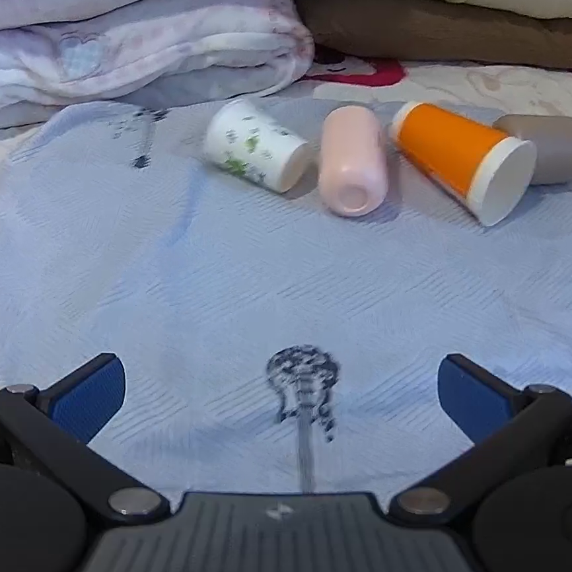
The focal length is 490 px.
If things can only be pushed rightward in the camera's view, which of the pink cup at (350,160) or the grey-brown cup at (549,156) should be pushed to widen the gap between them?
The grey-brown cup.
For the grey-brown cup at (549,156) to have a larger x coordinate than the pink cup at (350,160), which way must the x-axis increase across the image: right or left?
Right.
